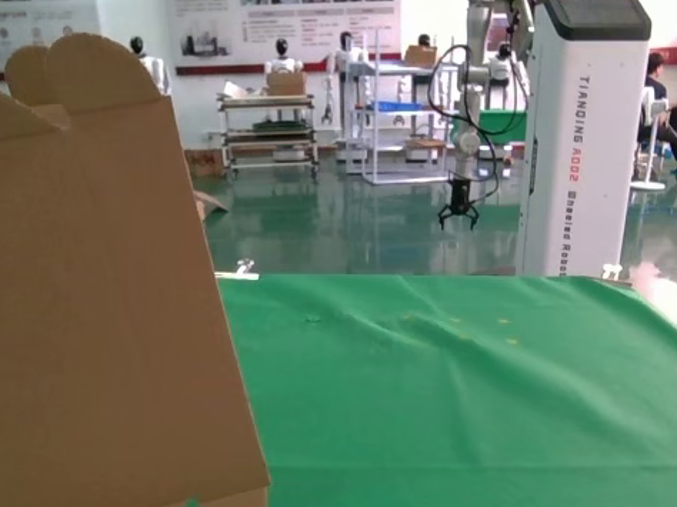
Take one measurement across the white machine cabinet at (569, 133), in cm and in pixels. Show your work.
True size: about 34.9 cm
Edges: (527, 128), (636, 142)
Size in the image = sqrt((636 - 527)^2 + (142 - 128)^2) = 110 px
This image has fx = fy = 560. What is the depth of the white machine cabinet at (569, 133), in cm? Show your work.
Depth = focal length * true size / size in the image = 560 * 34.9 / 110 = 177.7 cm
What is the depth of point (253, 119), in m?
6.060
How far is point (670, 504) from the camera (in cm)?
39.6
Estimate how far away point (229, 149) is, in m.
5.927
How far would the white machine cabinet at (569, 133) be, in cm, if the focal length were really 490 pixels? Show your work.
Depth = focal length * true size / size in the image = 490 * 34.9 / 110 = 155.5 cm
